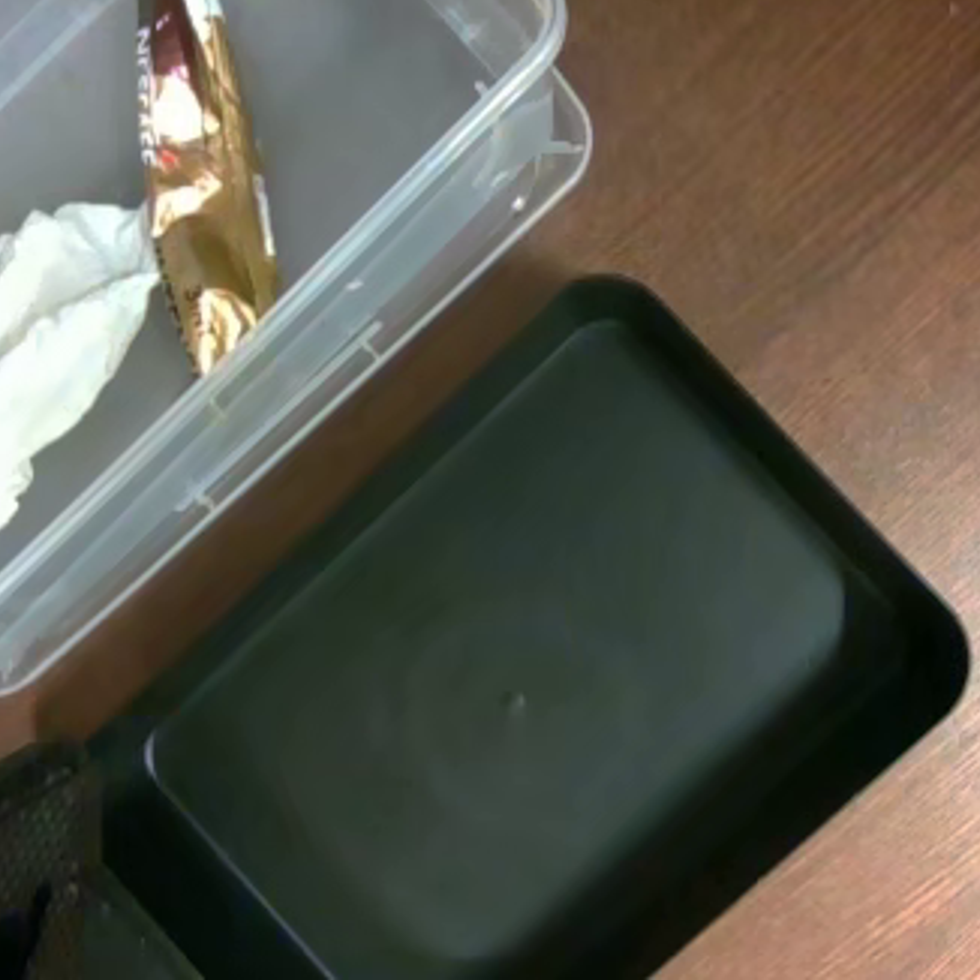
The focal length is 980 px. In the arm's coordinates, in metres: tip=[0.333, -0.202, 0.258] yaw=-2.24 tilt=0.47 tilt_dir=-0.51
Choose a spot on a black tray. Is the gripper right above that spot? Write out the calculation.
Black tray: pixel (596, 653)
Going straight down, the gripper lands at: (617, 558)
Error right in the image: about -0.007 m
Error up in the image: about -0.035 m
Image right, in the arm's axes = (cos(yaw), sin(yaw)) = (cos(-2.24), sin(-2.24)) = (-0.620, -0.784)
Image up, in the arm's axes = (-sin(yaw), cos(yaw)) = (0.784, -0.620)
Move = error right * image right + error up * image up = -0.007 * (-0.620, -0.784) + (-0.035) * (0.784, -0.620) = (-0.023, 0.027) m
Target = tip + move = (0.333, -0.202) + (-0.023, 0.027) = (0.310, -0.175) m
Distance to move = sqrt((-0.023)^2 + 0.027^2) = 0.035 m
Lined up (within 0.02 m)? 0.035 >= 0.02, so no
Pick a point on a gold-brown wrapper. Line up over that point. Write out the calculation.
Gold-brown wrapper: pixel (214, 245)
Going straight down, the gripper lands at: (617, 558)
Error right in the image: about -0.138 m
Error up in the image: about 0.109 m
Image right, in the arm's axes = (cos(yaw), sin(yaw)) = (cos(-2.24), sin(-2.24)) = (-0.620, -0.784)
Image up, in the arm's axes = (-sin(yaw), cos(yaw)) = (0.784, -0.620)
Move = error right * image right + error up * image up = -0.138 * (-0.620, -0.784) + 0.109 * (0.784, -0.620) = (0.171, 0.041) m
Target = tip + move = (0.333, -0.202) + (0.171, 0.041) = (0.504, -0.161) m
Distance to move = sqrt(0.171^2 + 0.041^2) = 0.176 m
Lined up before the move (within 0.02 m)? 0.176 >= 0.02, so no
